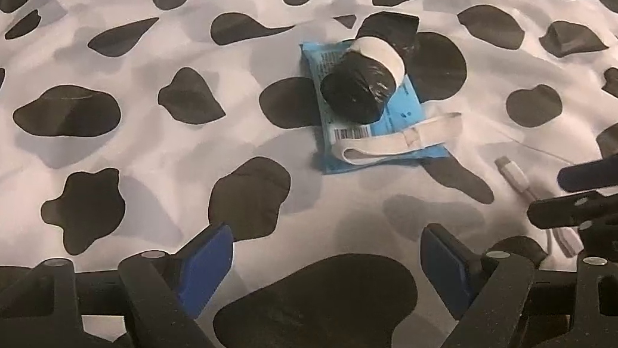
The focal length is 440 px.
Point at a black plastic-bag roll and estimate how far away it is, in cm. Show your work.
Location: (368, 73)
Edge pixels: (349, 49), (402, 81)
Span in the image = sqrt((402 - 349)^2 + (81 - 49)^2) = 62 px
Actual span: about 4.1 cm
Distance = focal length * actual span / span in the image = 440 * 4.1 / 62 = 29.1 cm
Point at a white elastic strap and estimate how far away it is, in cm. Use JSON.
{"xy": [435, 129], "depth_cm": 29.1}
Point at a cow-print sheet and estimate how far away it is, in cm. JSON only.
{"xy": [100, 97], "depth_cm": 29.8}
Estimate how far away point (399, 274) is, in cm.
23.6
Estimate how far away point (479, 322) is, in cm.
7.3
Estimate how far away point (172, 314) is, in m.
0.073
